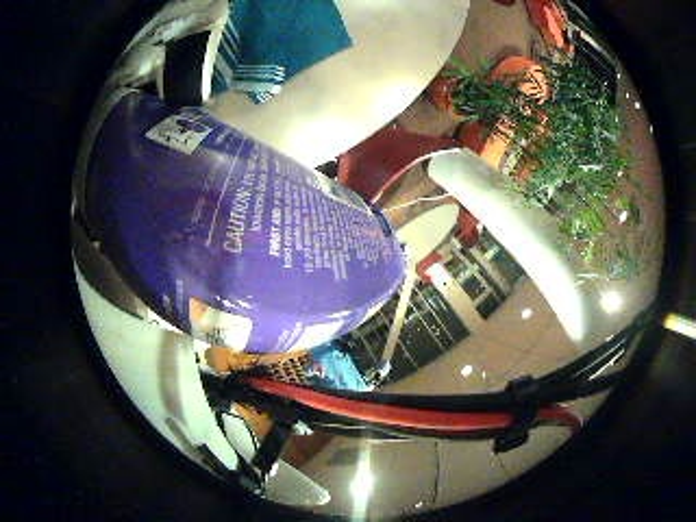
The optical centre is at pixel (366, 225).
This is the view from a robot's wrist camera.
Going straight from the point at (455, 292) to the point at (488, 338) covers 1.6 m.
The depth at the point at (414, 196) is 2.5 m.
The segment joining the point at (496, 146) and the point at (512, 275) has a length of 3.6 m.
